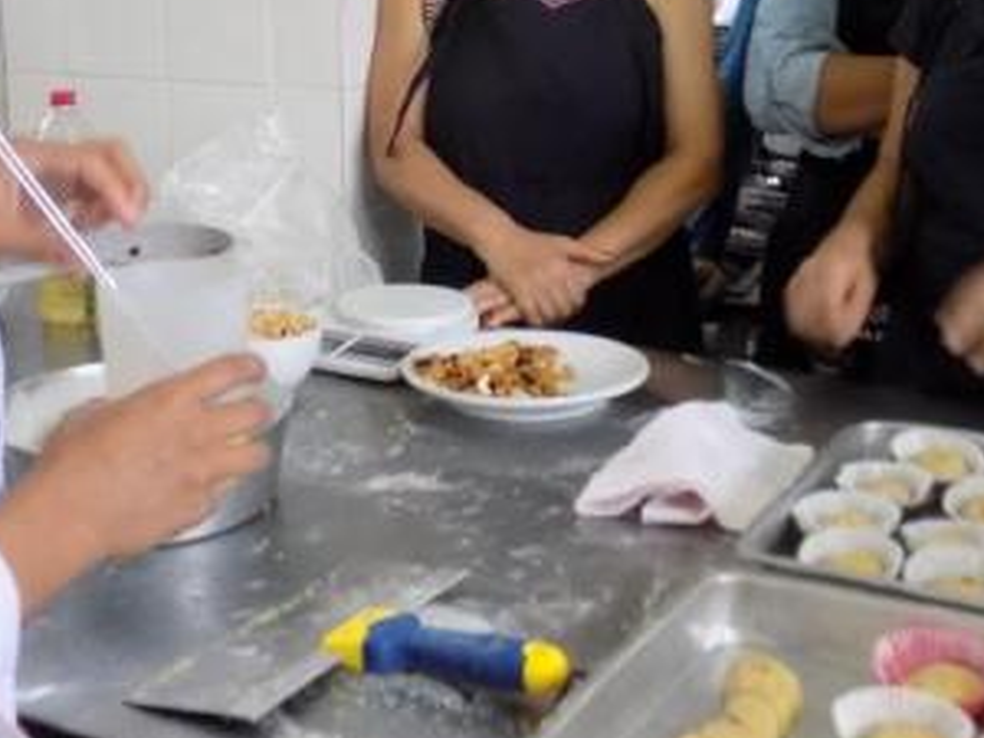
A straight line from the plastic bag near [270, 214] to the surface at [319, 41] would be 0.23 m long.
Comparing how far the white plate and the plastic bag are from the camera, the nearer is the white plate.
Looking through the camera, the white folded towel is about 1.56 m away.
From the viewpoint of this photo, the surface at [631, 70] is 2.31 m away.
The depth at the surface at [319, 41] is 2.35 m.
The distance between the lens and the surface at [457, 182] is 2.28 m.
